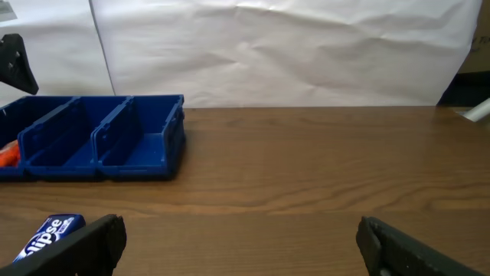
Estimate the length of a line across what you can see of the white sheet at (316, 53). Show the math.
Actual size ≈ 79.3 cm
Endpoints: (106, 53), (467, 53)
Size in the image = 467 − 106 = 361 px
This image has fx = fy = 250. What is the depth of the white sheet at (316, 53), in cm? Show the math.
Distance from the camera = focal length × actual size / size in the image = 250 × 79.3 / 361 = 54.9 cm
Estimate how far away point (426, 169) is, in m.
0.403
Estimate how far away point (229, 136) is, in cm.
49.3
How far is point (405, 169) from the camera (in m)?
0.405
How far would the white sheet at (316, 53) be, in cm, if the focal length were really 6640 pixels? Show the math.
Distance from the camera = focal length × actual size / size in the image = 6640 × 79.3 / 361 = 1458.6 cm
